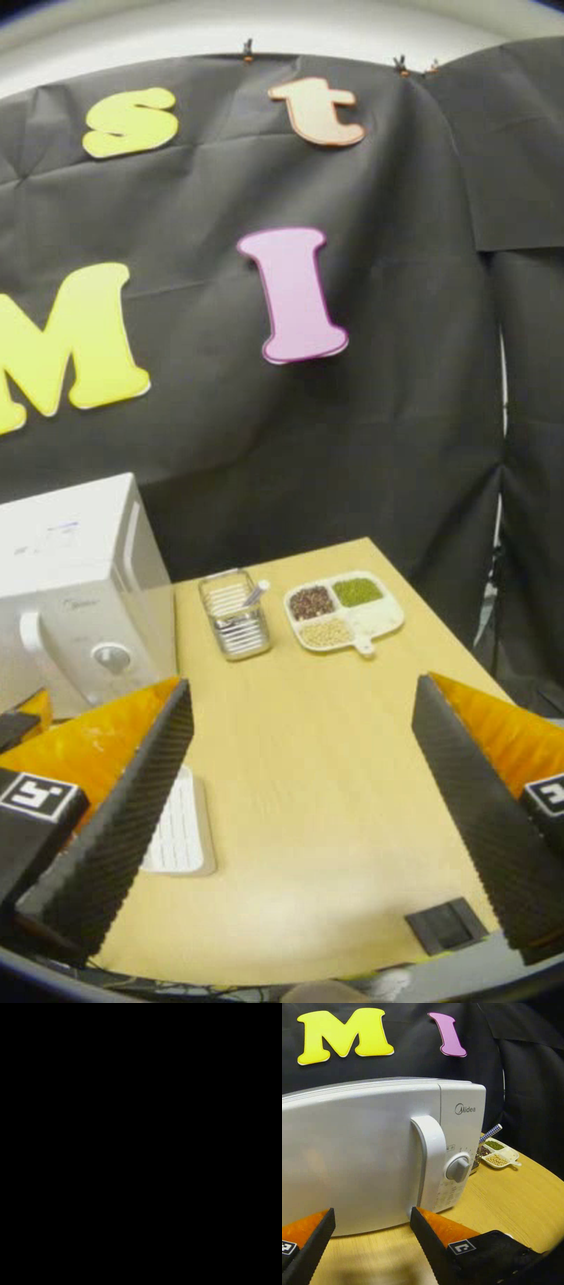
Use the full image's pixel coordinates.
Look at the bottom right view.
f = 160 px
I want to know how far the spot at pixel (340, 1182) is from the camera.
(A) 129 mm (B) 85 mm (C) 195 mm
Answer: (A)
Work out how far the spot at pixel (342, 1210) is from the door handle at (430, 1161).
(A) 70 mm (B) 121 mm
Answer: (B)
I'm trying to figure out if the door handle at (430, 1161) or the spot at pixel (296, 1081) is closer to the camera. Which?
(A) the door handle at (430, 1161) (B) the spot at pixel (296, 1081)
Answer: (A)
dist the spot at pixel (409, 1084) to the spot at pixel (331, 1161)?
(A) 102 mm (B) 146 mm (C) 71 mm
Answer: (A)
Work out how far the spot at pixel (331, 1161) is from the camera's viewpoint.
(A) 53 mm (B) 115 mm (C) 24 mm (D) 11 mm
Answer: (B)
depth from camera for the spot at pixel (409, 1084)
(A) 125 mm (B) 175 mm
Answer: (A)
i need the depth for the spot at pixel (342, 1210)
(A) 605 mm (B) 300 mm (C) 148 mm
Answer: (C)
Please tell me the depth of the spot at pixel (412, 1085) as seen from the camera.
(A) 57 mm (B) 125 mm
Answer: (B)
